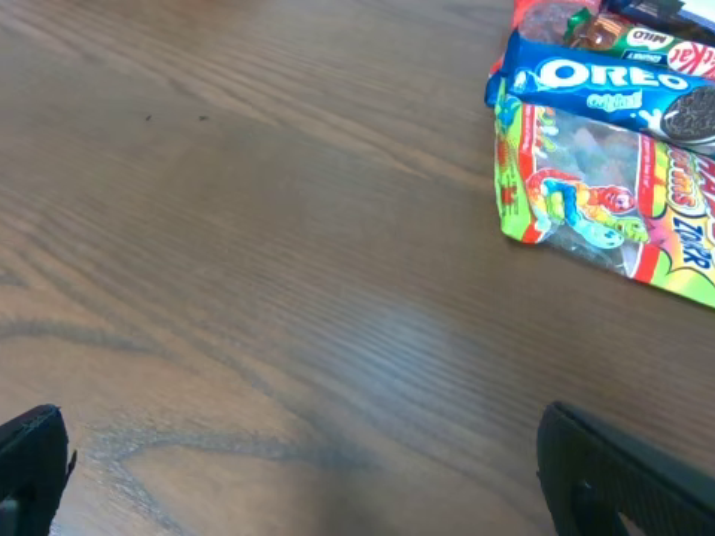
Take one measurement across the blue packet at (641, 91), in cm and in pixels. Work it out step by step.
Real size ≈ 4.4 cm
Opposite edges: (631, 130), (649, 65)
Size in the image = √((649 − 631)² + (130 − 65)²) = 67 px
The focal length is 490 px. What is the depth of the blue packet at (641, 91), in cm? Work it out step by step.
Depth = focal length × real size ÷ size in the image = 490 × 4.4 ÷ 67 = 32.2 cm
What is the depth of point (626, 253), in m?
0.255
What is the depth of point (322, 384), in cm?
22.0
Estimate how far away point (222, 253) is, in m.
0.264
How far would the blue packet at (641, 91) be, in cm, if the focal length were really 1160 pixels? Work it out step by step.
Depth = focal length × real size ÷ size in the image = 1160 × 4.4 ÷ 67 = 76.2 cm
